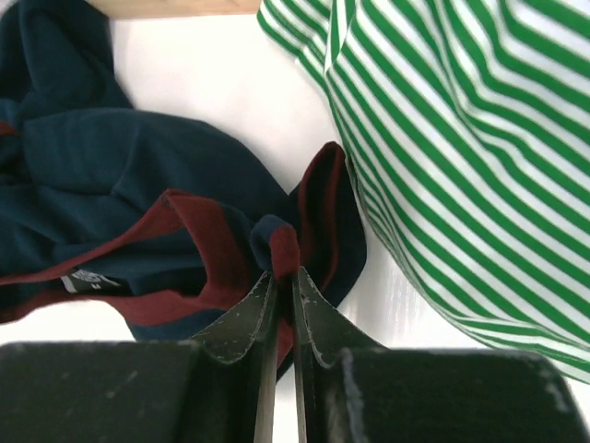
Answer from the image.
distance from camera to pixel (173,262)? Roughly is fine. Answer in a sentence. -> Pixel (173,262) is at a depth of 184 millimetres.
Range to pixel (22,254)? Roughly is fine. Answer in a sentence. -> Along the camera's viewing axis, pixel (22,254) is 212 millimetres out.
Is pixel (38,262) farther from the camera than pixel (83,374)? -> yep
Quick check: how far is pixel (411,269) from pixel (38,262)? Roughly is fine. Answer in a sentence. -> As the crow flies, pixel (411,269) to pixel (38,262) is 210 millimetres.
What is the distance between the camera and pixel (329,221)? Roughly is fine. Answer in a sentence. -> From the lens, pixel (329,221) is about 199 millimetres away.
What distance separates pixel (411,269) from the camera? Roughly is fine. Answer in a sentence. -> Measured from the camera, pixel (411,269) is 183 millimetres away.
